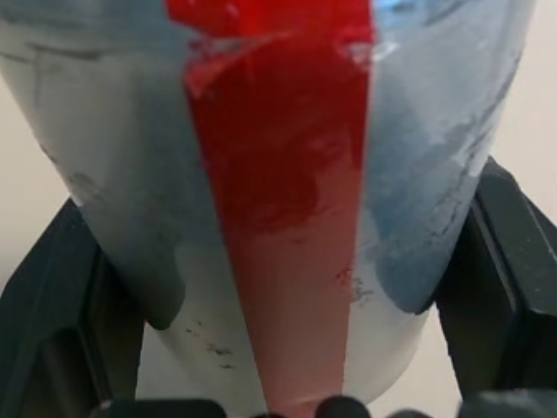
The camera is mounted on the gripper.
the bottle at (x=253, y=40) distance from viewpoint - 0.049 metres.
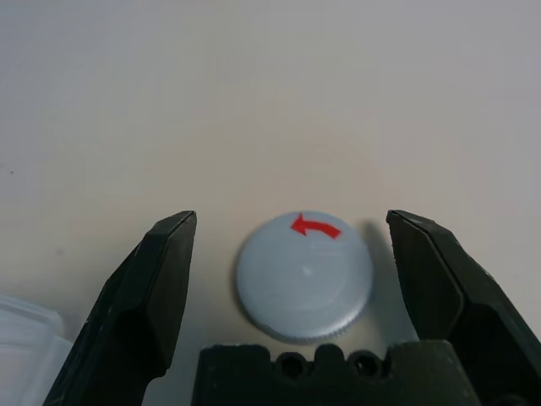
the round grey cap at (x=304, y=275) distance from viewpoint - 0.125 metres.
